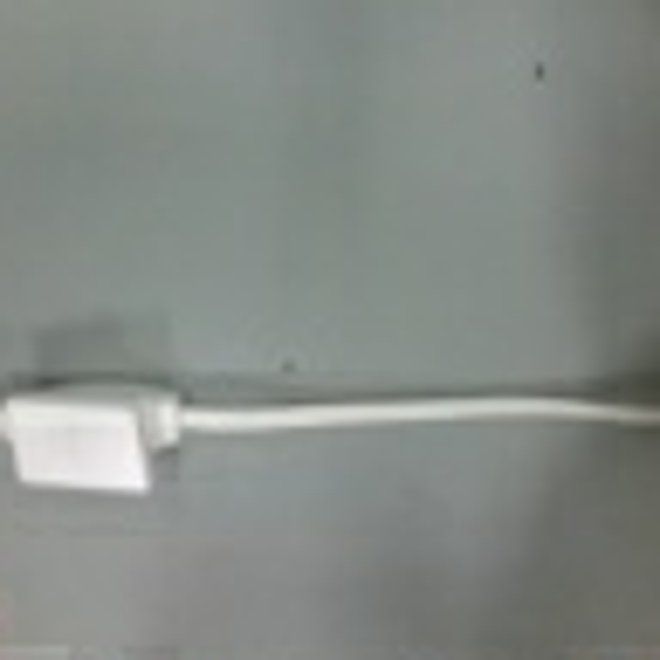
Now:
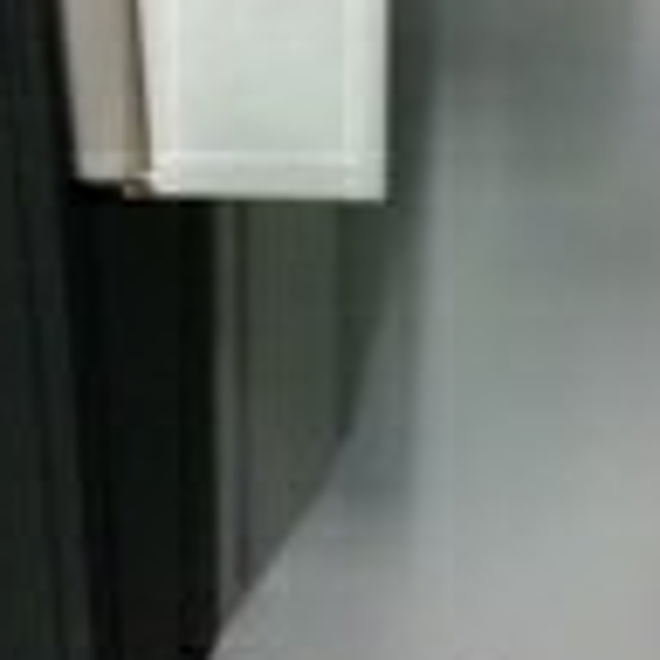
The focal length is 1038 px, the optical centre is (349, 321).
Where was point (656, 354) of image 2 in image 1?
out of view
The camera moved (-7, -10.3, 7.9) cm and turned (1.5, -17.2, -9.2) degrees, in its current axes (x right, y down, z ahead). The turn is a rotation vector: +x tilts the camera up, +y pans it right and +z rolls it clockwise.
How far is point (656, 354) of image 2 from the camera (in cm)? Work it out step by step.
In image 1: out of view, so can't triangulate
Estimated depth ~ 23.9 cm
